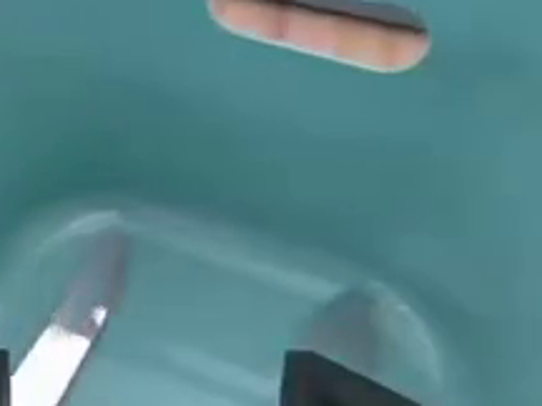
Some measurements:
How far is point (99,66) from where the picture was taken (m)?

0.246 metres

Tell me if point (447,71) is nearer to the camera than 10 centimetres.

no

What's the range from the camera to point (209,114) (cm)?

25.8 centimetres

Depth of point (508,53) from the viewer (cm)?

22.8 centimetres

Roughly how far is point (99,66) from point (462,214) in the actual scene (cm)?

11.5 centimetres

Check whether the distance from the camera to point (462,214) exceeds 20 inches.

no

